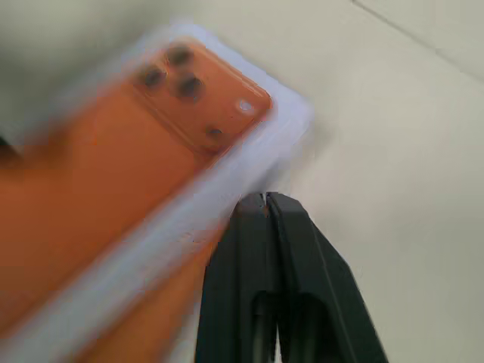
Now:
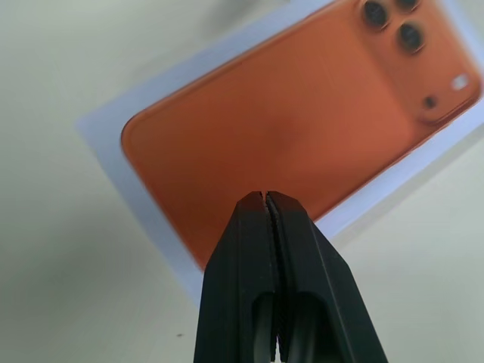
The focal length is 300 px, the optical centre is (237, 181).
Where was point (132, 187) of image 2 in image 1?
out of view
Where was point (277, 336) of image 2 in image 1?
on the gripper
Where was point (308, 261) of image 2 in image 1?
on the gripper
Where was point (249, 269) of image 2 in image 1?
on the gripper
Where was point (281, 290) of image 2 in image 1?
on the gripper
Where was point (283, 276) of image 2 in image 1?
on the gripper
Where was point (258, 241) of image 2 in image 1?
on the gripper
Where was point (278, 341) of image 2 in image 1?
on the gripper
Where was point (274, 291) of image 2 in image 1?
on the gripper
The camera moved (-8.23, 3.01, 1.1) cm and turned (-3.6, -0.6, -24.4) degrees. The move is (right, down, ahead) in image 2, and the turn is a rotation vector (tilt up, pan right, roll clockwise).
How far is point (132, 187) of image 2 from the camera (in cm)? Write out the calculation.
Same point in image 1: out of view, so can't triangulate
Depth ≈ 10.0 cm
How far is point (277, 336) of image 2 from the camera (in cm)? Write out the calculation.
Same point in image 1: it moves with the camera, so can't triangulate
Depth ≈ 6.6 cm
